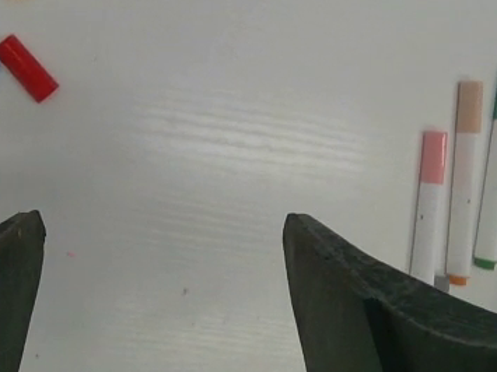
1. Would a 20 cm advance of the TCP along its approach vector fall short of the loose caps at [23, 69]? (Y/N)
N
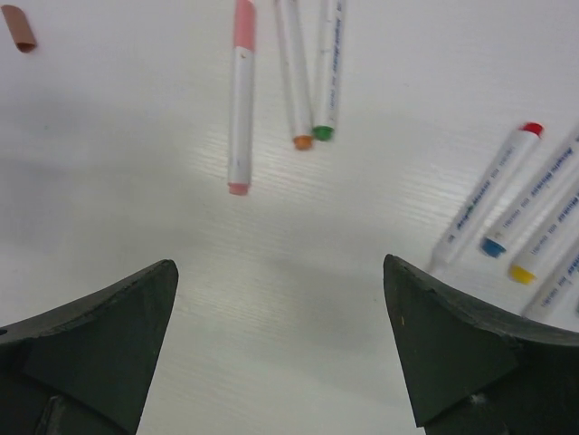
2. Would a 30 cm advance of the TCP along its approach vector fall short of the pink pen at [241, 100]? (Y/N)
N
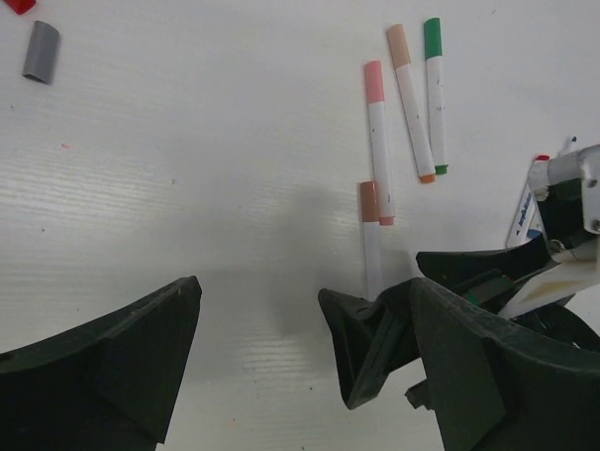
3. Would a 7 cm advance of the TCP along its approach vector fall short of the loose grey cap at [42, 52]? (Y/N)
Y
